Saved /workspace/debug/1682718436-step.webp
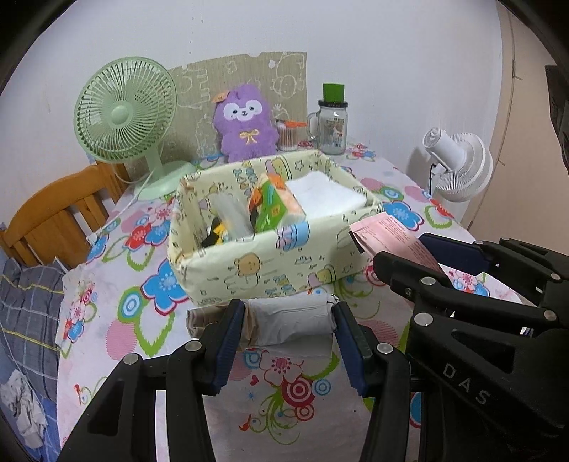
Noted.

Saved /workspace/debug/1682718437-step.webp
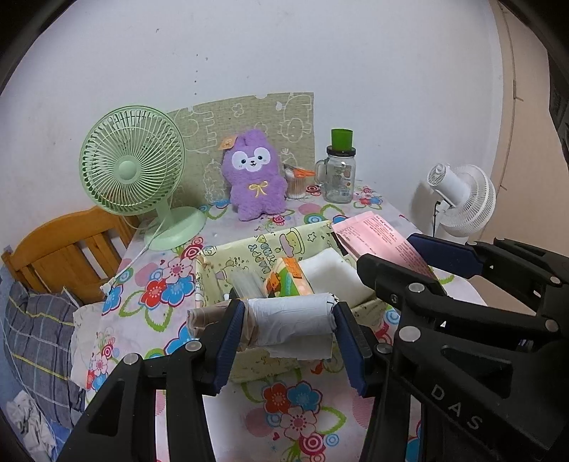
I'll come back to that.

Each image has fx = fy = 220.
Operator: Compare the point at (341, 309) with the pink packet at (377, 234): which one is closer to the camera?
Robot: the point at (341, 309)
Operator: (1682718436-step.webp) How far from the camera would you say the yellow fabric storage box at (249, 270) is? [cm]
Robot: 17.5 cm
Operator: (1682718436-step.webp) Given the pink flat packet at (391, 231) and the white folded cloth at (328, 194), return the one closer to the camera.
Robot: the pink flat packet
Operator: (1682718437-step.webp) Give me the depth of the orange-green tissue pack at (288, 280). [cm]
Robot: 23.1 cm
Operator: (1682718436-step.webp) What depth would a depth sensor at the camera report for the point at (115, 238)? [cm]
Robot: 33.1 cm
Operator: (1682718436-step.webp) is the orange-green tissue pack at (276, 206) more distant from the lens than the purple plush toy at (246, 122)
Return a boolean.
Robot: false
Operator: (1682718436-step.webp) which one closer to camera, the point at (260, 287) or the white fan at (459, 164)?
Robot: the point at (260, 287)
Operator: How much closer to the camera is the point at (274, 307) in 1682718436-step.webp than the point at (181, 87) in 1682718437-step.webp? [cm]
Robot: 26.2 cm
